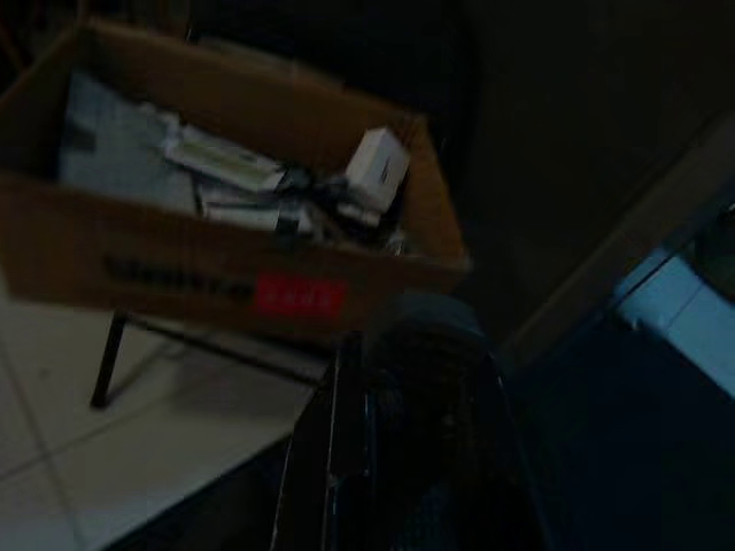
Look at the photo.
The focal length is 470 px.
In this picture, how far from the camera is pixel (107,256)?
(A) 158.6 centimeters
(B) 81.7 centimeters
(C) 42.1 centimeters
C
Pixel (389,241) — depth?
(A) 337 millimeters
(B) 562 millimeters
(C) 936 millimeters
B
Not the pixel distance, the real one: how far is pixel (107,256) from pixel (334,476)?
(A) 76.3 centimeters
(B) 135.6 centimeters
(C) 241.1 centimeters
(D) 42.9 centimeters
D
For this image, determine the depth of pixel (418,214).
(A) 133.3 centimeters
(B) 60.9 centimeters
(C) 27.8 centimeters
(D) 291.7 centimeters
B
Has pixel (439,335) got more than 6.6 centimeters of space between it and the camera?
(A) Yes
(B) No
A
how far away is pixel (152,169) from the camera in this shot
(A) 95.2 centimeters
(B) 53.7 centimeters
B
